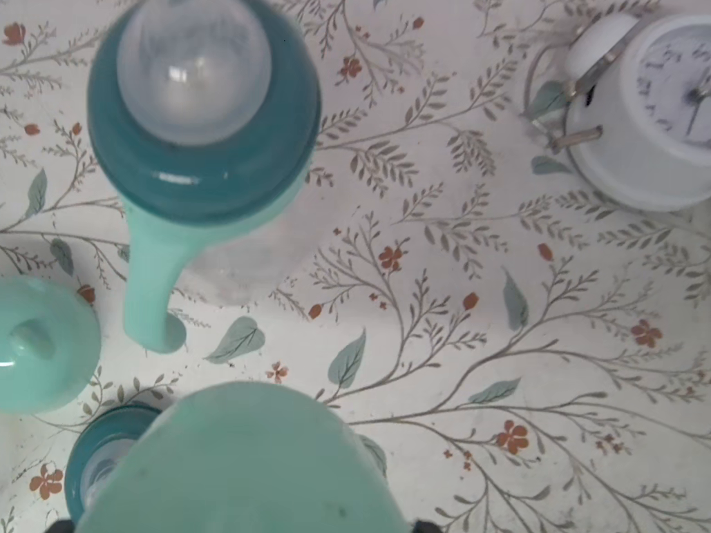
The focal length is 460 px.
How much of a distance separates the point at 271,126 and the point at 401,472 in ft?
0.631

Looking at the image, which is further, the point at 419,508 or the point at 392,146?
the point at 392,146

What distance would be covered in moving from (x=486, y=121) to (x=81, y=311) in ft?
0.833

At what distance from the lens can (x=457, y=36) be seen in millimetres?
317

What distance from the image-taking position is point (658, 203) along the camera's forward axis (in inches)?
11.65

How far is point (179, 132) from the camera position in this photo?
111mm

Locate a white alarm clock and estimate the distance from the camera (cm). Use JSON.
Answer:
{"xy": [685, 104], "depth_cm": 28.4}

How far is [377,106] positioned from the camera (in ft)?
0.970

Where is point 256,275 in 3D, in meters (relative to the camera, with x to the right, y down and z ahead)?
(-0.058, 0.005, 0.258)

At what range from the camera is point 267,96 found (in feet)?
0.393

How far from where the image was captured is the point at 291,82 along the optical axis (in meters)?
0.125

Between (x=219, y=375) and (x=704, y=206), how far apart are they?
0.287 meters

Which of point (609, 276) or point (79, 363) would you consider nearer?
point (79, 363)

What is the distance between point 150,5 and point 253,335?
175mm

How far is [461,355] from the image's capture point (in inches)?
10.67

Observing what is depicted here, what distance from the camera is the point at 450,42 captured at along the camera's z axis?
315mm

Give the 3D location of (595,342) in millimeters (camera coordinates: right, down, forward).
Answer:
(124, 39, 287)

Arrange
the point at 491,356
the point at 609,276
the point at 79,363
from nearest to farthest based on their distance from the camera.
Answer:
the point at 79,363, the point at 491,356, the point at 609,276
